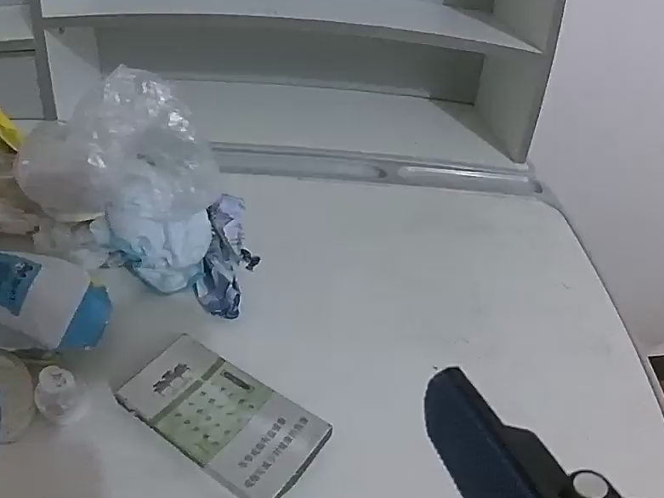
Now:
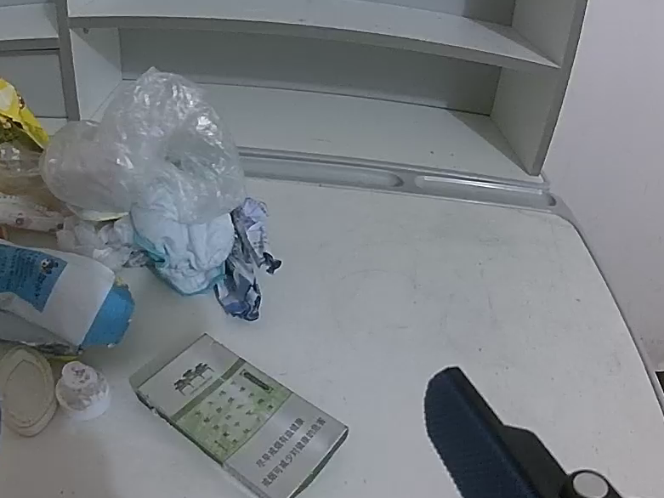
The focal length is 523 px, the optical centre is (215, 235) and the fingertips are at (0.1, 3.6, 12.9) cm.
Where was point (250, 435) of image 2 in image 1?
[231, 436]
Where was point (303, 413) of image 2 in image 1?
[286, 413]
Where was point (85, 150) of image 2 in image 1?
[57, 151]
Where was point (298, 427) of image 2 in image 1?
[280, 427]
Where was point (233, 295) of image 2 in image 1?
[212, 293]
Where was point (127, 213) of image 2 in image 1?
[103, 213]
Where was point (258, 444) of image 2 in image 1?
[239, 446]
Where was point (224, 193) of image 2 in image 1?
[198, 189]
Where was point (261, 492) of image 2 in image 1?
[244, 494]
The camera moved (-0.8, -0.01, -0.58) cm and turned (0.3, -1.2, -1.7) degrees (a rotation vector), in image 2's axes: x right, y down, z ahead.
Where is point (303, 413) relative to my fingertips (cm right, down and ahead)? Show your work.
Same point in image 1: (286, 413)
Lens distortion: too large to triangulate
Depth by eye ≈ 26.1 cm
Right of the camera ≈ 4.6 cm
Down from the camera ≈ 9.4 cm
From the fingertips = (right, down, depth) - fingertips = (4.6, 9.4, 26.1) - (0.1, 3.6, 12.9) = (4.5, 5.8, 13.2) cm
Would closing now pinch that exact spot? no
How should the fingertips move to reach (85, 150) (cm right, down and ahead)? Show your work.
Same point in image 1: (57, 151)
Lens distortion: too large to triangulate
Depth by eye ≈ 31.3 cm
Right of the camera ≈ -8.0 cm
Down from the camera ≈ -5.2 cm
From the fingertips = (right, down, depth) - fingertips = (-8.0, -5.2, 31.3) - (0.1, 3.6, 12.9) = (-8.1, -8.8, 18.4) cm
Would closing now pinch that exact spot? no
